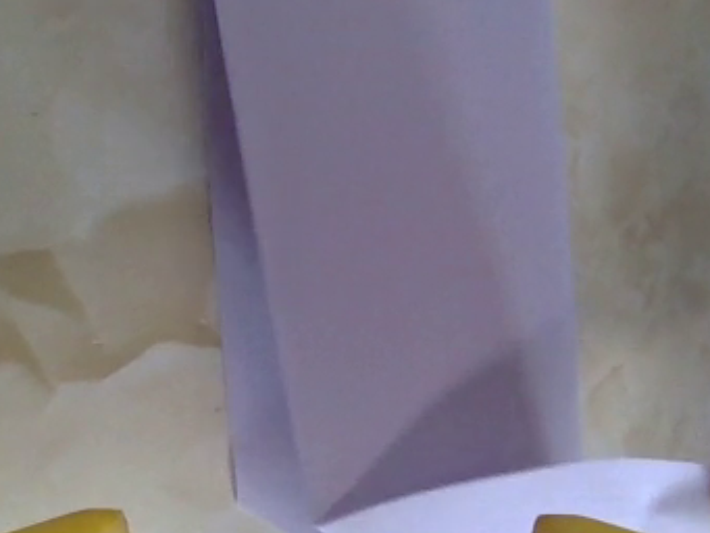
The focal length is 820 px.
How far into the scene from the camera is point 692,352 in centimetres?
26.8

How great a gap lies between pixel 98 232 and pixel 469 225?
0.087 metres

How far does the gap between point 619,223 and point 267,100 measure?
0.408ft

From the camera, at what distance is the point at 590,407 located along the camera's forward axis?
0.739 ft

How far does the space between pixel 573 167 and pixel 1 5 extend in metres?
0.143

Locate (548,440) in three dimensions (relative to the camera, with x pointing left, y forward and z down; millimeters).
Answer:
(-49, 212, 44)

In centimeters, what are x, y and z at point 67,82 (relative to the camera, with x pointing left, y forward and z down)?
(4.0, 11.3, -2.6)

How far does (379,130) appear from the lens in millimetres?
157

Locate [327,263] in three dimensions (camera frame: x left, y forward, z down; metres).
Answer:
(0.005, 0.152, -0.001)

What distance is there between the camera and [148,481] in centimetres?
13.0

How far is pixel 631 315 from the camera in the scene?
9.29 inches

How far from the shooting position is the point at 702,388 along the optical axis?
10.91 inches

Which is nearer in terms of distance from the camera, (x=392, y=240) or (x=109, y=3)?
(x=109, y=3)

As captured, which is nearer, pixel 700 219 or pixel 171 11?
pixel 171 11

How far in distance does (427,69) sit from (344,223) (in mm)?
37

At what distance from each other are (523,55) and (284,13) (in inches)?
2.76

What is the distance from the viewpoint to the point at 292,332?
0.484 ft

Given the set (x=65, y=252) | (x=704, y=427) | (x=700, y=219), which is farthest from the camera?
(x=704, y=427)

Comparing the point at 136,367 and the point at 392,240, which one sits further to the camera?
the point at 392,240

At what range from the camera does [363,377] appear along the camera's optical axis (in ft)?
0.532

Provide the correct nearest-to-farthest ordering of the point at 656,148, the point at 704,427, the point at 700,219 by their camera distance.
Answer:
1. the point at 656,148
2. the point at 700,219
3. the point at 704,427

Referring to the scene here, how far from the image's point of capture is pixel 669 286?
251 millimetres

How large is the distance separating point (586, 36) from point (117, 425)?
147 mm
